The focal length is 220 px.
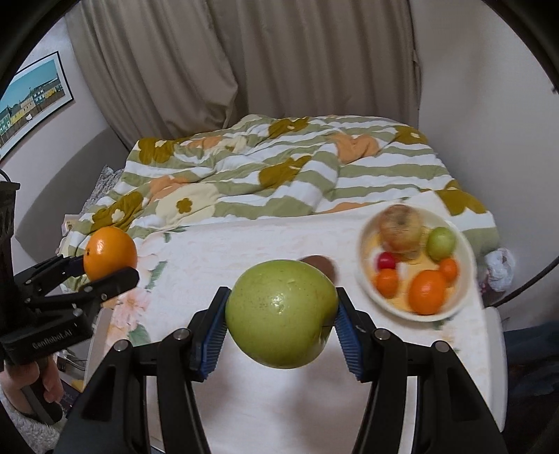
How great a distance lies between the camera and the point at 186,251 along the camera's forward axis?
389 mm

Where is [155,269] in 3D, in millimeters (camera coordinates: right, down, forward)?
(-251, 61, 378)

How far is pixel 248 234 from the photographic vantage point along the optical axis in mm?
386

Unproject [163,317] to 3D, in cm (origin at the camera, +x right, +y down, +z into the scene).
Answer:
(-19.8, 13.3, 30.7)

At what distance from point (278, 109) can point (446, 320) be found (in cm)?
142.5

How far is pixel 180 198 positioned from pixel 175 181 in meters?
0.18

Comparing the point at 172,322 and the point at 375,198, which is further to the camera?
the point at 375,198

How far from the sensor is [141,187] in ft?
2.87

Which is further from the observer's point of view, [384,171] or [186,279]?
[384,171]

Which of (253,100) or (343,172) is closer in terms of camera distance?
(343,172)

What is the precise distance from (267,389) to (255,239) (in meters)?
0.25

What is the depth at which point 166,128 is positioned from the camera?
120.7 cm

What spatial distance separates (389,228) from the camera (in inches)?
10.60

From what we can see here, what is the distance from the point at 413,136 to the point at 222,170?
952 millimetres

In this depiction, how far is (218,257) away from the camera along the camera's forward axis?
0.37 metres

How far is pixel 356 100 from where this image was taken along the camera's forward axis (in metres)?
1.11

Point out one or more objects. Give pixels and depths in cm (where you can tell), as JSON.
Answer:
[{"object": "tabletop", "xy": [245, 244], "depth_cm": 37.3}, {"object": "green apple", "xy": [281, 313], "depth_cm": 7.7}, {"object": "white bowl", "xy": [464, 270]}]

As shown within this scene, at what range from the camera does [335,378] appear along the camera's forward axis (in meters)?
0.21
